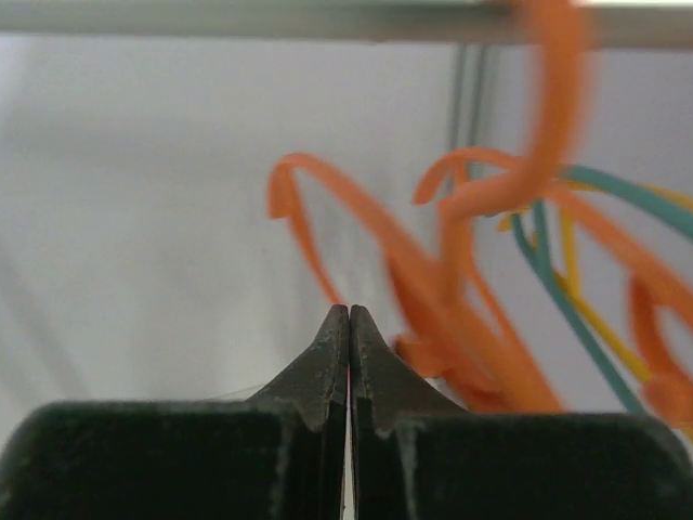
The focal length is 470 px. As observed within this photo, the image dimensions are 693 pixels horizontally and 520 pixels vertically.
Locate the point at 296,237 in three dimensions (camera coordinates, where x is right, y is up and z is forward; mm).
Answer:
(-56, 25, 526)

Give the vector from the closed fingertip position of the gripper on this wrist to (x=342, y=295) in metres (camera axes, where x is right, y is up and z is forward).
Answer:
(-0.006, -0.028, 0.449)

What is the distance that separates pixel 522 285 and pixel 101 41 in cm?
44.4

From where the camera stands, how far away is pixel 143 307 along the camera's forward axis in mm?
519

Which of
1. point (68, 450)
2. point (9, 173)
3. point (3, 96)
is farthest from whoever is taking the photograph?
point (9, 173)

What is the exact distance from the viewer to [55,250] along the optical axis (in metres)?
0.450

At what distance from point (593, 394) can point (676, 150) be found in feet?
0.776

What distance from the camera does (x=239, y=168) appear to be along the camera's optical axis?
46.0cm

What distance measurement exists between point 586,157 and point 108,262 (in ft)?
1.481

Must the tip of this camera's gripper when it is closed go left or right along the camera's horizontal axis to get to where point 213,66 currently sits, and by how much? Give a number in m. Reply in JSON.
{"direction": "left", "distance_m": 0.115}

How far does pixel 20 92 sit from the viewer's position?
0.368 m

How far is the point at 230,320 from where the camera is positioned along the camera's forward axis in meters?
0.568

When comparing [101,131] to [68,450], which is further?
[101,131]

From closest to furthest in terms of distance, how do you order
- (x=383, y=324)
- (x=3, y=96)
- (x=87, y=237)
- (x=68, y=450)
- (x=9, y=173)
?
1. (x=68, y=450)
2. (x=3, y=96)
3. (x=9, y=173)
4. (x=87, y=237)
5. (x=383, y=324)

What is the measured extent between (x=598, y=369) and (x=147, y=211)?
0.448 metres

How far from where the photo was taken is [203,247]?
0.499 meters

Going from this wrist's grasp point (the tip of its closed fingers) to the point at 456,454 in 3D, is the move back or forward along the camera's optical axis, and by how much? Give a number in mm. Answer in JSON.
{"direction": "back", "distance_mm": 118}

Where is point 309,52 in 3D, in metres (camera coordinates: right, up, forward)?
(-0.034, 0.187, 0.420)

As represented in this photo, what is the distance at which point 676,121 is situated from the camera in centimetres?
28.8

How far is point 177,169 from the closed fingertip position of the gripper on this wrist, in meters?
0.348

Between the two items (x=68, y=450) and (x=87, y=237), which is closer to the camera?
(x=68, y=450)

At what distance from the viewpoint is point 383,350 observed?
10.4cm

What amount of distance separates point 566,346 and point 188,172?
40.0 centimetres

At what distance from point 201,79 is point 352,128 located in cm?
15.0

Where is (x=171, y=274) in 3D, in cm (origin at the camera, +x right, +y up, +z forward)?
(-18.8, -1.6, 50.6)

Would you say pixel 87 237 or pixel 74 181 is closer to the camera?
pixel 74 181

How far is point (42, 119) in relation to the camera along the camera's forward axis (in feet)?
1.257
